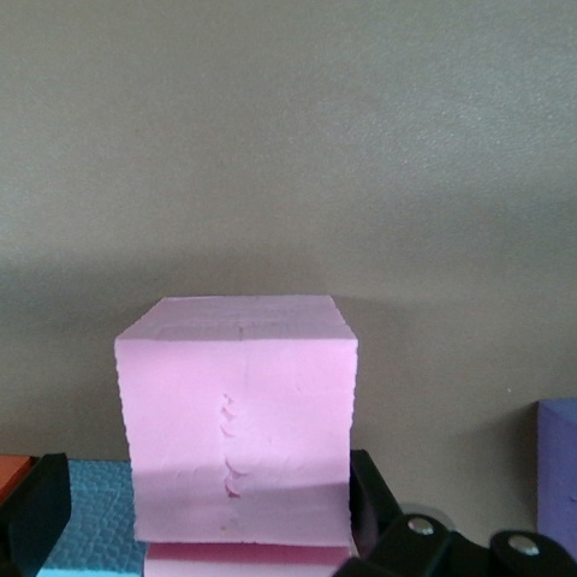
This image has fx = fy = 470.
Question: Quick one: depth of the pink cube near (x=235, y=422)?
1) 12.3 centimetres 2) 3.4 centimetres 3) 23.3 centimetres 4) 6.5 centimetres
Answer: 1)

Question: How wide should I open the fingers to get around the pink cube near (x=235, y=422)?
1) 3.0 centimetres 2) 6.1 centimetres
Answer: 2)

